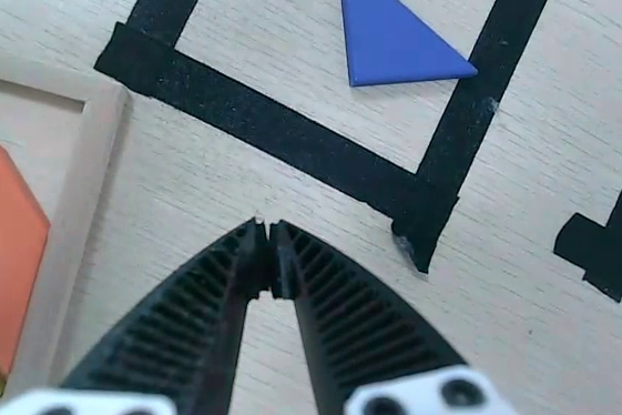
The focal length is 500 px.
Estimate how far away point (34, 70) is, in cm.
17.4
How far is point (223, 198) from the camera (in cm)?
18.2
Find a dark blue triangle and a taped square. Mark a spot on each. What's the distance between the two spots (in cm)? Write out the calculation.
Dark blue triangle: at (391, 32), depth ≈ 18.2 cm
Taped square: at (257, 119), depth ≈ 18.4 cm
Gap across the image ≈ 5.8 cm
Depth gap = 18.4 - 18.2 = 0.2 cm
Straight-line distance = √(gap across the image² + depth gap²) = √(5.8² + 0.2²) = 5.8 cm
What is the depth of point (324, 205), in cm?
18.6
